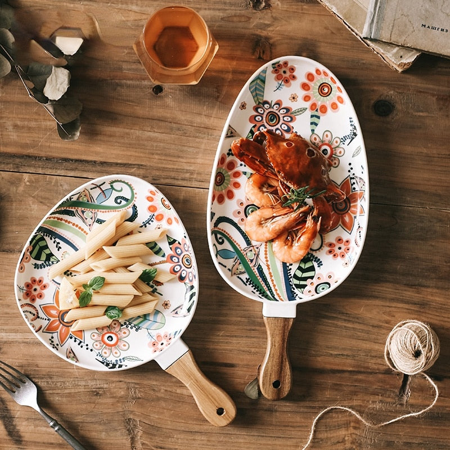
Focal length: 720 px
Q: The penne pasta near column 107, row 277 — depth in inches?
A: Around 26.5 in.
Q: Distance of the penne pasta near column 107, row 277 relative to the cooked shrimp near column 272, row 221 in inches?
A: About 6.4 in apart.
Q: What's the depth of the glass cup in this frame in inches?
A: It's roughly 26.1 in from the lens.
